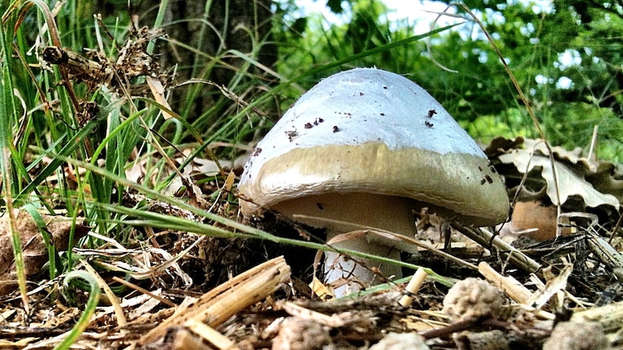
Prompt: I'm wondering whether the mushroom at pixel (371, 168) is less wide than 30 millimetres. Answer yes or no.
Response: no

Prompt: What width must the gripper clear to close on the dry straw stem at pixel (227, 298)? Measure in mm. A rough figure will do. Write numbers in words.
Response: eight millimetres

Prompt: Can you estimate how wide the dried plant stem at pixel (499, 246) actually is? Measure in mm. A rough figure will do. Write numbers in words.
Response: four millimetres

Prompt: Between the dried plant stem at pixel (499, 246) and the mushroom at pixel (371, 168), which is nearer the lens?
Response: the mushroom

